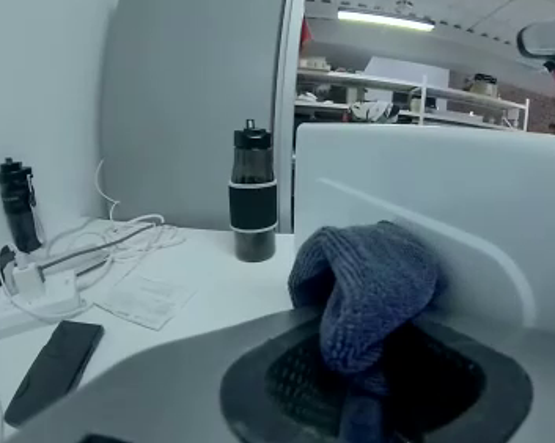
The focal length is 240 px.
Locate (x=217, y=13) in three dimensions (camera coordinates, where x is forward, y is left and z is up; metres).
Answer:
(0.521, 0.205, 0.533)

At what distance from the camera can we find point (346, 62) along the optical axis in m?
3.151

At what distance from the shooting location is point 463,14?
5.617 feet

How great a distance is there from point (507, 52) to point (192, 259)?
4665 mm

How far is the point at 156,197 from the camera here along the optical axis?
69.6 centimetres

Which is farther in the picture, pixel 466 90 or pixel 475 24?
pixel 466 90

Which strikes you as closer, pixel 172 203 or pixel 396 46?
pixel 172 203

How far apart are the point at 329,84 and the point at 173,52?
3.184m

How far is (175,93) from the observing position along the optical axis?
60.1 centimetres

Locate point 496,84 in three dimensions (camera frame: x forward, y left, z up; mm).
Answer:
(2092, -3061, 2021)

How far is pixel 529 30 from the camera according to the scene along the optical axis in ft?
0.224

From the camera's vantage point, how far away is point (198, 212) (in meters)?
0.704

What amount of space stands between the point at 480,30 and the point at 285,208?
399.5 centimetres

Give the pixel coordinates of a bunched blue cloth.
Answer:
[367,291]

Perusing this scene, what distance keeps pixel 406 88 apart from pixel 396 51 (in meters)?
0.655

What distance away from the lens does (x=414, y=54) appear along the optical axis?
2578 mm

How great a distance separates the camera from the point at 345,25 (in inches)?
106.35
